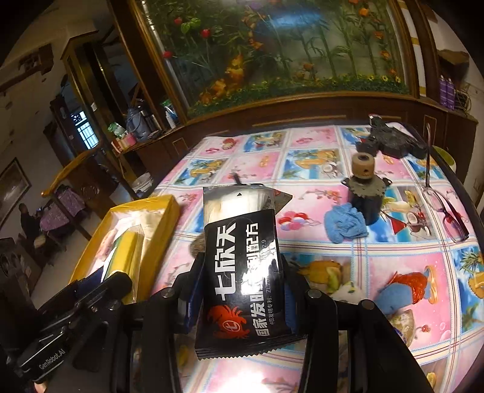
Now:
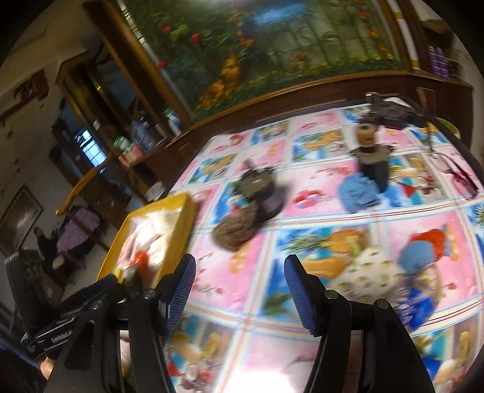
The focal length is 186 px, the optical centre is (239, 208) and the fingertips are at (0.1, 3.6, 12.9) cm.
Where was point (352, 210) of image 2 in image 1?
[336, 241]
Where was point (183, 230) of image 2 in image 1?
[163, 234]
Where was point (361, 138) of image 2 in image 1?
[358, 169]
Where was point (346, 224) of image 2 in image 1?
[327, 253]
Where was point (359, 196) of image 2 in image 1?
[345, 229]
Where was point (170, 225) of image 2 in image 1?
[151, 227]
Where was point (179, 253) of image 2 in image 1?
[156, 258]
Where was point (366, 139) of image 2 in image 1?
[363, 171]
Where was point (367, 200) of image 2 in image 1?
[352, 233]
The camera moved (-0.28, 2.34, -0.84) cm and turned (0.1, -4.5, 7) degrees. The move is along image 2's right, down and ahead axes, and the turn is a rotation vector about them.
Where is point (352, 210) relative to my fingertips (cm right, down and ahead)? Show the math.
Same point in image 1: (336, 241)
Lens distortion: too large to triangulate
Estimated depth ~ 21.8 cm
Right of the camera ~ 15.4 cm
Down from the camera ~ 0.4 cm
From the fingertips = (right, down, depth) - fingertips = (15.4, 0.4, 21.8) - (0.1, 3.6, 12.9) = (15.3, -3.2, 8.9) cm
Between the fingers? no
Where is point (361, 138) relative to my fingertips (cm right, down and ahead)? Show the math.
Same point in image 1: (358, 169)
Lens distortion: too large to triangulate
Estimated depth ~ 19.2 cm
Right of the camera ~ 16.1 cm
Down from the camera ~ -9.1 cm
From the fingertips = (right, down, depth) - fingertips = (16.1, -9.1, 19.2) - (0.1, 3.6, 12.9) = (16.0, -12.7, 6.3) cm
Between the fingers? no
